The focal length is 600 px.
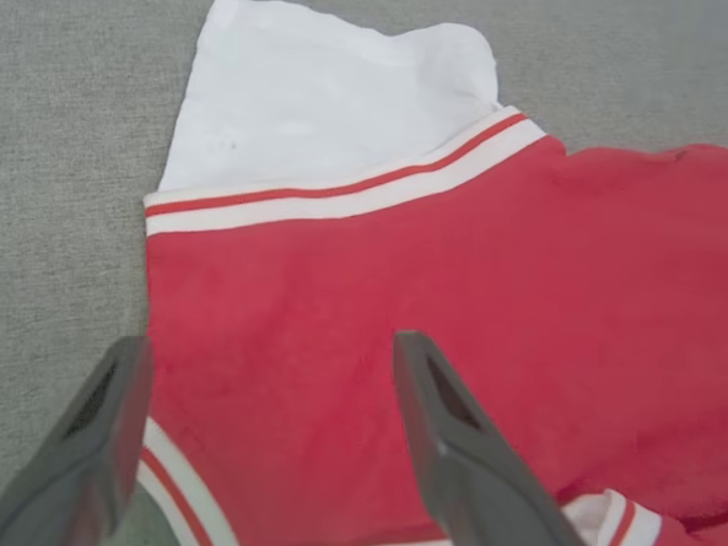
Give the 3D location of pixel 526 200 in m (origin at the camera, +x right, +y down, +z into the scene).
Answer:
(0.066, -0.031, 0.257)

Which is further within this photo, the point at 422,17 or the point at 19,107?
the point at 422,17

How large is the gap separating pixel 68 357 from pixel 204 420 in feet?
0.164

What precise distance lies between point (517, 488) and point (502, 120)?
0.211 metres

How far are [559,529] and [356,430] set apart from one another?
0.409ft

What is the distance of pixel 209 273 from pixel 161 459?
64mm

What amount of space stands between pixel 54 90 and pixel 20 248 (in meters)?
0.079

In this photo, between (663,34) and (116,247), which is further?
(663,34)

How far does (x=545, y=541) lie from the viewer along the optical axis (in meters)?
0.069

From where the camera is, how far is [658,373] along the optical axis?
231 millimetres

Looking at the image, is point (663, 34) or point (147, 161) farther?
point (663, 34)

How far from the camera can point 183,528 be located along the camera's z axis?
0.542ft

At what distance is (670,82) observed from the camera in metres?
0.341

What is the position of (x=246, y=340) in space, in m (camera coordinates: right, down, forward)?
(-0.039, 0.022, 0.195)

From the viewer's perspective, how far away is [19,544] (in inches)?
2.39

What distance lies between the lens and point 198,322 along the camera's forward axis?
0.193m

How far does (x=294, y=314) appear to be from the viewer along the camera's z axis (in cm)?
20.5

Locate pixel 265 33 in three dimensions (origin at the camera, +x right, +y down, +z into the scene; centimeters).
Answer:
(-4.5, -11.2, 27.0)

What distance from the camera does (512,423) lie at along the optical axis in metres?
0.204

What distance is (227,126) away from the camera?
0.779 ft

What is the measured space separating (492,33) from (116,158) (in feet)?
0.698
